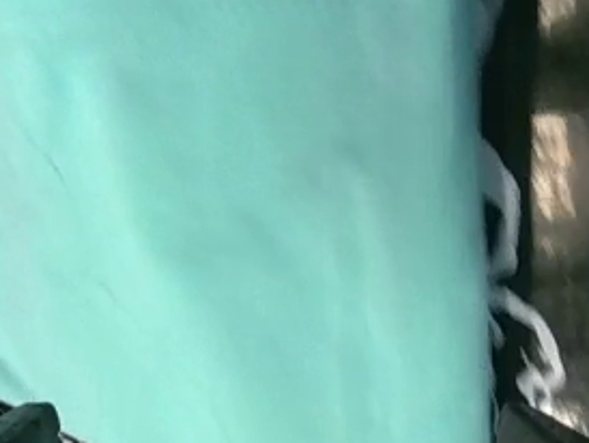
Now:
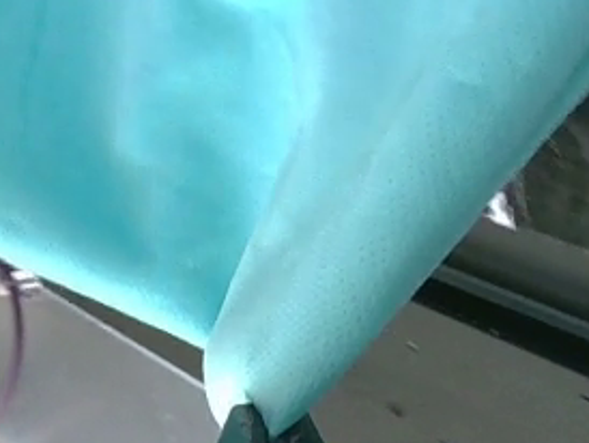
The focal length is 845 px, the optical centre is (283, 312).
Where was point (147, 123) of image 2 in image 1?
out of view
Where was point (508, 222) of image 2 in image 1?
out of view
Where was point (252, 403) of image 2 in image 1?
moved
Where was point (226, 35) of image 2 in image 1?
out of view
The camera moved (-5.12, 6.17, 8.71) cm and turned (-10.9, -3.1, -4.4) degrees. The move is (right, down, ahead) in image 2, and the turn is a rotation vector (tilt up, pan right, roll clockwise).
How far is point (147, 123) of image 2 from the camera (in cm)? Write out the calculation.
In image 1: out of view, so can't triangulate
Depth by eye ≈ 22.7 cm
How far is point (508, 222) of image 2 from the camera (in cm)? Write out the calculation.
In image 1: out of view, so can't triangulate
Depth by eye ≈ 23.7 cm
